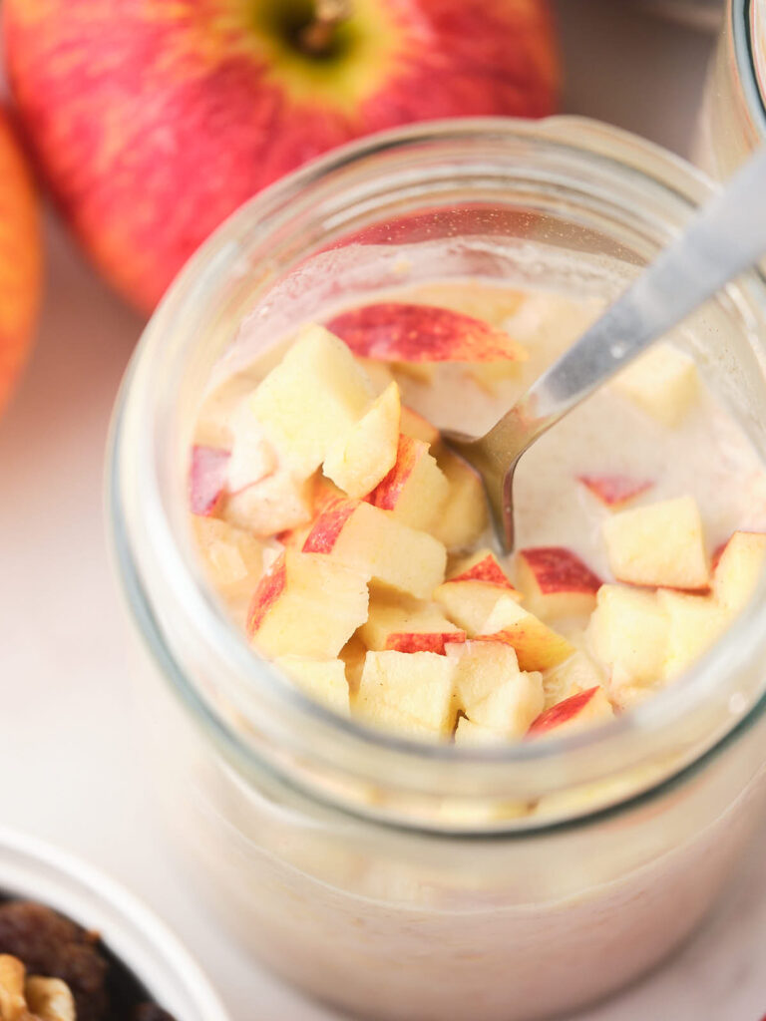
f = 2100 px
Input: Can u tell how long the apple chunk with red skin at 422,336 is
Give it in cm. Leave out the unit.
Output: 2.7
